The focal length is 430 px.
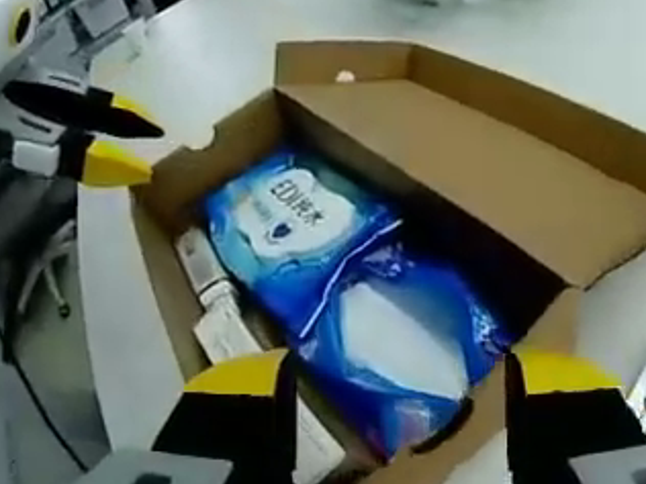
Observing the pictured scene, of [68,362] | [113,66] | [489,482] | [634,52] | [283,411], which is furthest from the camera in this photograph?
[68,362]

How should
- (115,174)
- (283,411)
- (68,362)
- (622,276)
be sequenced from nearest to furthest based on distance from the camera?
(283,411), (622,276), (115,174), (68,362)

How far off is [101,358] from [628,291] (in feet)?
1.369

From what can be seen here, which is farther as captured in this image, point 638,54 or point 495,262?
point 638,54

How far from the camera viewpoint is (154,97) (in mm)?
719

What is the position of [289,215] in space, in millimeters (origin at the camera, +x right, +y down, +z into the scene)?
(-24, -19, 310)

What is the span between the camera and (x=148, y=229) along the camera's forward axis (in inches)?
12.35

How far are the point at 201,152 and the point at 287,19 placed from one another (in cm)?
52.9

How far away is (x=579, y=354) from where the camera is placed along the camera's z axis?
0.210 m

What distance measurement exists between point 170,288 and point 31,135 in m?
0.135

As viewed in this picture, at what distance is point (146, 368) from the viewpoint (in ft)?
1.063

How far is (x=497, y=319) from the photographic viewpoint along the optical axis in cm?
19.4

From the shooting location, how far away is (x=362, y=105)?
0.325 m

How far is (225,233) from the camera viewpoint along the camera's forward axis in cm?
34.8

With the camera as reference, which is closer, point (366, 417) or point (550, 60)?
point (366, 417)

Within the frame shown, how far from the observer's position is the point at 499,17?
0.485 metres

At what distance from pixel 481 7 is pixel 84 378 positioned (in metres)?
1.675

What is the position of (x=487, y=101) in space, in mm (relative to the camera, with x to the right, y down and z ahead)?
(139, -119, 333)

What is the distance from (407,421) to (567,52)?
1.389 feet

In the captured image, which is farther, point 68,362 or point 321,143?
point 68,362

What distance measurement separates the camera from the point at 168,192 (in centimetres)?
35.1

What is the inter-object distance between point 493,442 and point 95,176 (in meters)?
0.282

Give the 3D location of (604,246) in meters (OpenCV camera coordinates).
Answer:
(0.133, 0.007, 0.176)
